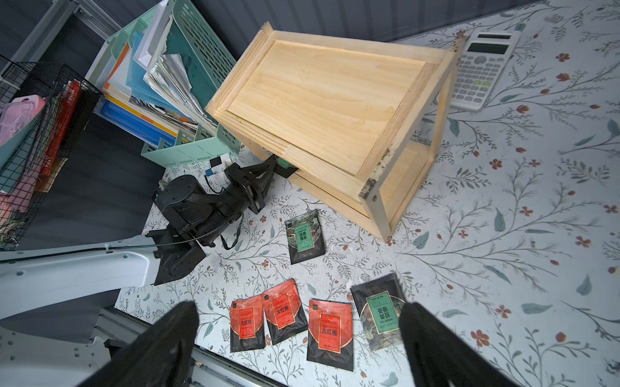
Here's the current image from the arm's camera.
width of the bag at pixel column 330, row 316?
2.9 in

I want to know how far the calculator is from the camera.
16.5 in

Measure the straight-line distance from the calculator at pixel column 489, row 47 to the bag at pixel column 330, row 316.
22.2 in

